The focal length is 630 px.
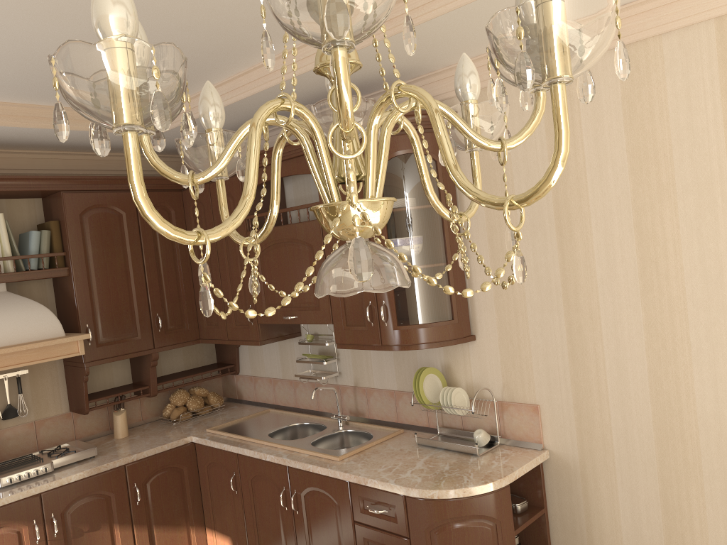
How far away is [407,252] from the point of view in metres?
2.74

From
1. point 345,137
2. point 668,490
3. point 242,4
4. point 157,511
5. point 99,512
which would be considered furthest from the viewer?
point 157,511

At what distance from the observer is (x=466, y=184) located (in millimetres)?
545

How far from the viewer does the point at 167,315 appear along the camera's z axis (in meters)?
3.73

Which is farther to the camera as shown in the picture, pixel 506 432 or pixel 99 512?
pixel 99 512

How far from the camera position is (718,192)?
210cm

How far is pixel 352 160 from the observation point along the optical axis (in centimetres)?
61

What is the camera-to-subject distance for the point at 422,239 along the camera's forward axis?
2.73 m

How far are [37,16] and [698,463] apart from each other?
2682 millimetres

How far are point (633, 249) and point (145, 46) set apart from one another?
219 cm

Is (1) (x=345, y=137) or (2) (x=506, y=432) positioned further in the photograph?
(2) (x=506, y=432)

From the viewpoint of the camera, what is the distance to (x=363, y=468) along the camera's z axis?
2651 millimetres

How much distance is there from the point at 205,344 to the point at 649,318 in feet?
9.46

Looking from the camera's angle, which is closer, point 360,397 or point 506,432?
point 506,432

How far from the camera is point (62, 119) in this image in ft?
1.43

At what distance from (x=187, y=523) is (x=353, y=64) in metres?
3.34

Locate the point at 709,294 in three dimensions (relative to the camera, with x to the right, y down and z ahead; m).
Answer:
(1.18, 0.08, 2.15)

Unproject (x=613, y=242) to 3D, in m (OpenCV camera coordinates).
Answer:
(0.94, -0.11, 2.36)

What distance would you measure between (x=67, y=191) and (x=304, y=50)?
1.64 metres

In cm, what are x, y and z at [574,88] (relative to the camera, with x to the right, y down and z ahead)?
(80, -70, 240)

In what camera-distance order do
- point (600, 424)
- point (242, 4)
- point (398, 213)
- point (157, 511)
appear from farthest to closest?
point (157, 511) > point (398, 213) > point (600, 424) > point (242, 4)

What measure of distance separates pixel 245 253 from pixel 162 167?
2852 millimetres

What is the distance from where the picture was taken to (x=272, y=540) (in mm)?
3060
